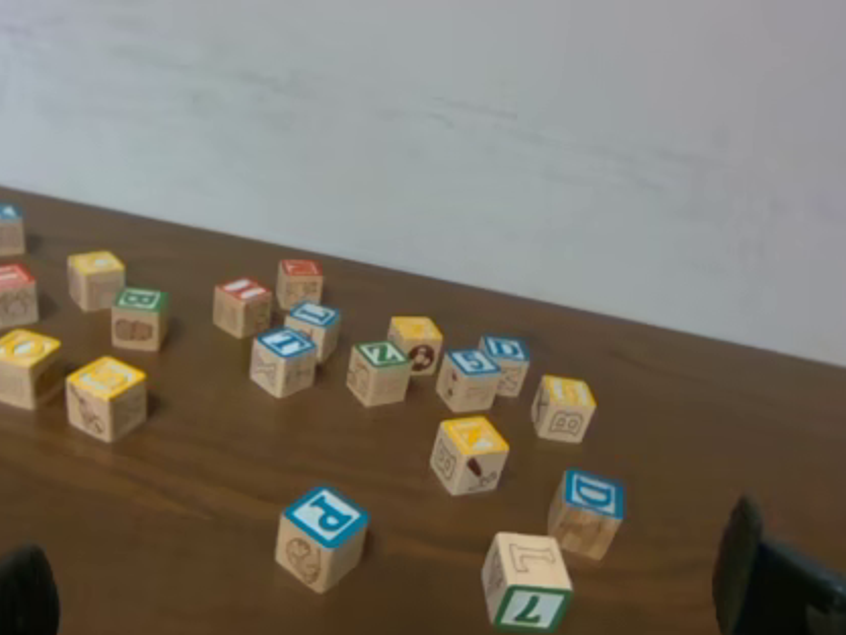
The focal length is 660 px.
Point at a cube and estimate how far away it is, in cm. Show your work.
Position in the image: (321, 520)
Edge pixels: (295, 575), (347, 500)
Size in pixels = sqrt((347 - 295)**2 + (575 - 500)**2) = 91 px
Actual size ~ 4.1 cm
Distance = focal length * actual size / size in pixels = 660 * 4.1 / 91 = 29.7 cm
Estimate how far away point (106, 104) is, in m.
0.580
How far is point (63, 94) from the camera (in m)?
0.579
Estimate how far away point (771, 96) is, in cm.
51.9
